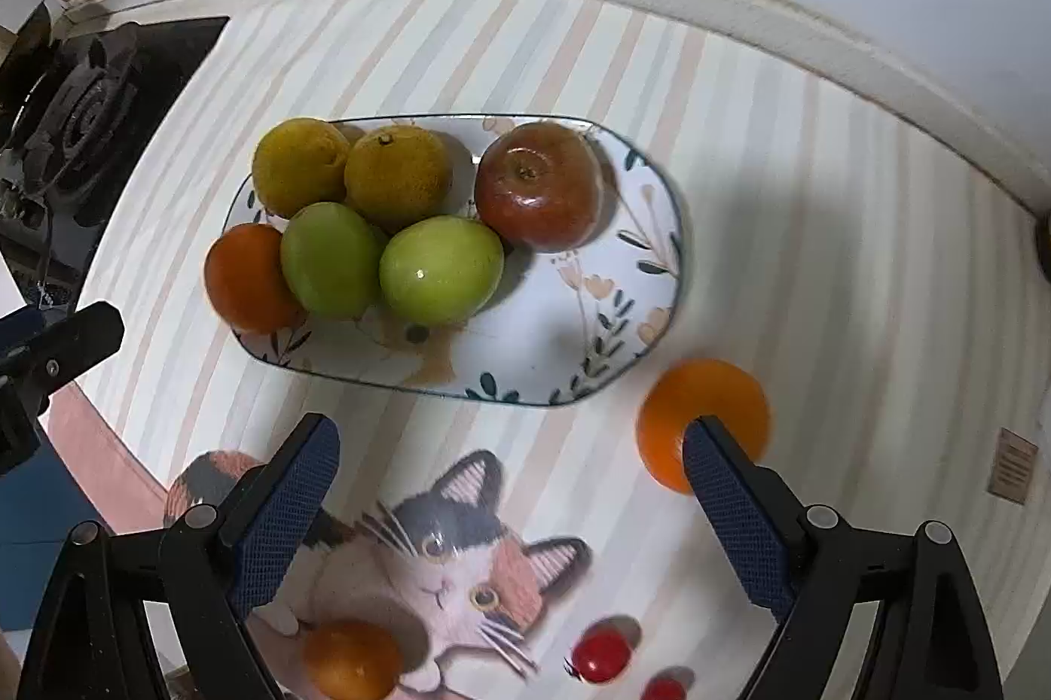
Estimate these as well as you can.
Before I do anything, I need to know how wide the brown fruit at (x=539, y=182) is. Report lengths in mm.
Something like 60 mm.
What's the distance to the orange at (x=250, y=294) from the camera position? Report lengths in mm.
That's 216 mm.
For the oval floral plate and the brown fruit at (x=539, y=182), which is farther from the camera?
The more distant is the oval floral plate.
